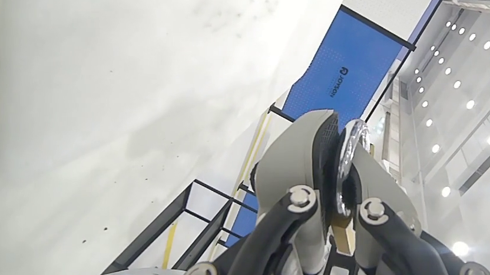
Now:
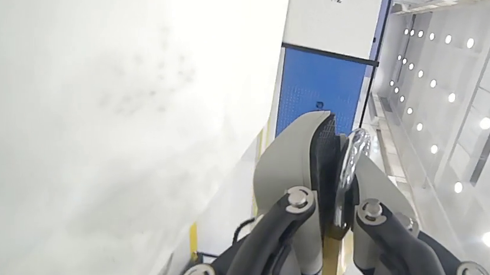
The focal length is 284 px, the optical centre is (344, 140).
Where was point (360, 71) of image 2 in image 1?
[394, 51]
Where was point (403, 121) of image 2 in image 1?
[415, 112]
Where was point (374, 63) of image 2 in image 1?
[411, 46]
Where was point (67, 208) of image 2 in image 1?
[130, 116]
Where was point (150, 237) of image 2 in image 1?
[183, 162]
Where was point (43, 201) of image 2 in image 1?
[111, 104]
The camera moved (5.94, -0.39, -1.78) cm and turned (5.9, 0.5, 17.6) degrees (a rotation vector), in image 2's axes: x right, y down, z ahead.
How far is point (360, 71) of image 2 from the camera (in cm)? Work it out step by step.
Same point in image 1: (394, 51)
Lens distortion: small
Without the rotation = (394, 51) rotated by (-5.9, -0.5, -17.6) degrees = (366, 72)
Disparity in x = 366 - 360 = 6 px, too small to triangulate
Depth ≈ 298.7 cm
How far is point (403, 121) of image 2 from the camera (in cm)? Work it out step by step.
Same point in image 1: (415, 112)
Lens distortion: small
Without the rotation = (415, 112) rotated by (-5.9, -0.5, -17.6) degrees = (405, 121)
Disparity in x = 405 - 403 = 2 px, too small to triangulate
Depth ≈ 885.9 cm
